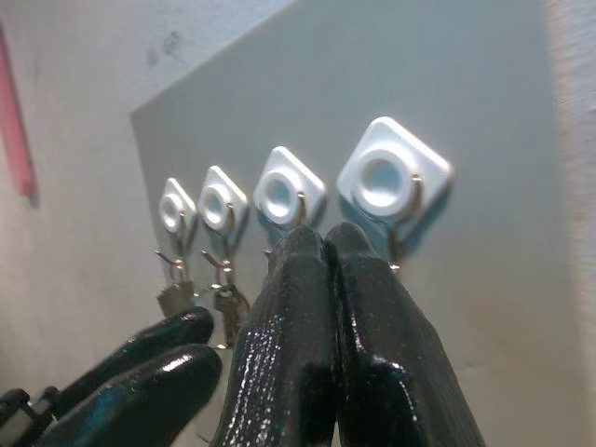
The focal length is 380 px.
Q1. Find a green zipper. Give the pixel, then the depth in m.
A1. green zipper not visible

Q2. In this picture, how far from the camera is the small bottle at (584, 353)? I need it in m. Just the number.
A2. not in frame

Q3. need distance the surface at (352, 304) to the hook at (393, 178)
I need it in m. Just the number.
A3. 0.098

